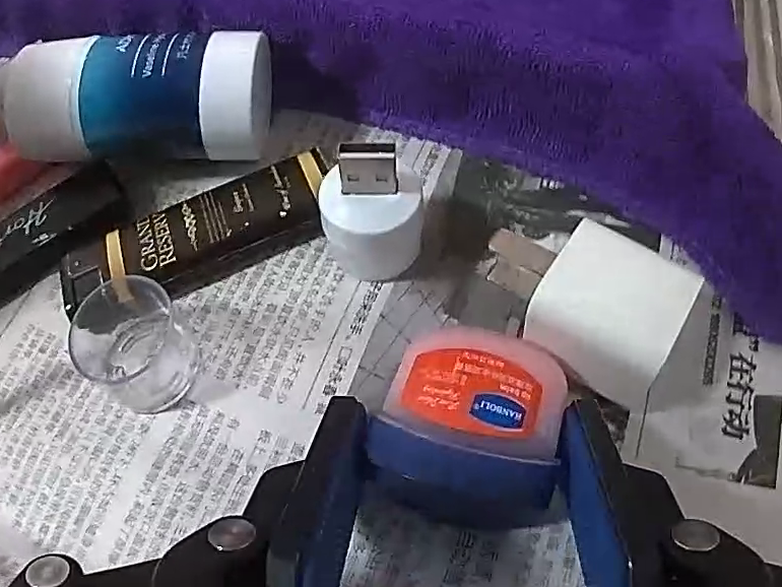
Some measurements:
Query: Seen from the camera, in which direction would pushing the blue label located at <137, 101> sideways never bring it nearer to the small jar located at <474, 392>: right or left?
Result: left
Query: If the small jar located at <474, 392> slid into the white charger cube located at <614, 319>, which way would the white charger cube located at <614, 319> get knocked from the camera's view, right or left?
Result: right
Query: If a person has spotted the white round USB plug located at <371, 217>, is looking leftward in the picture the right advice for finding the white charger cube located at <614, 319>?
Result: no
Query: Would cropping away the left half of this picture keep the blue label located at <137, 101> in view?
Result: no
